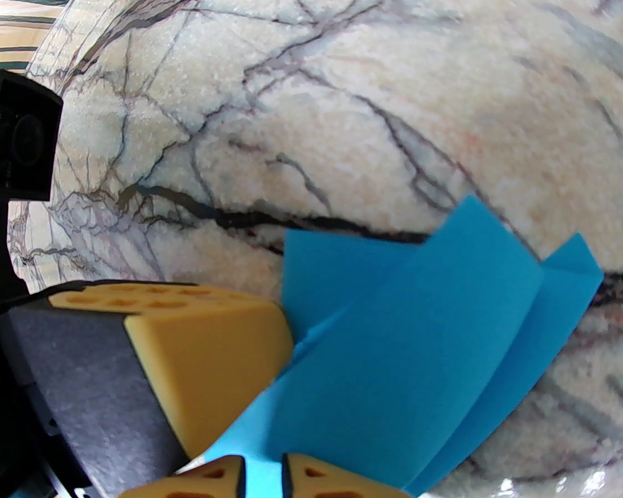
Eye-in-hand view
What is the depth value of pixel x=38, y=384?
6.4 centimetres
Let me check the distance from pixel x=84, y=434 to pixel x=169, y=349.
3.3 centimetres
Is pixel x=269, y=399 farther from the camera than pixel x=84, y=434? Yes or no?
Yes
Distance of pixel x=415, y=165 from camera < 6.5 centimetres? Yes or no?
No
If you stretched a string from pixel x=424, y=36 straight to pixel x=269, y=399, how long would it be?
9.9 centimetres
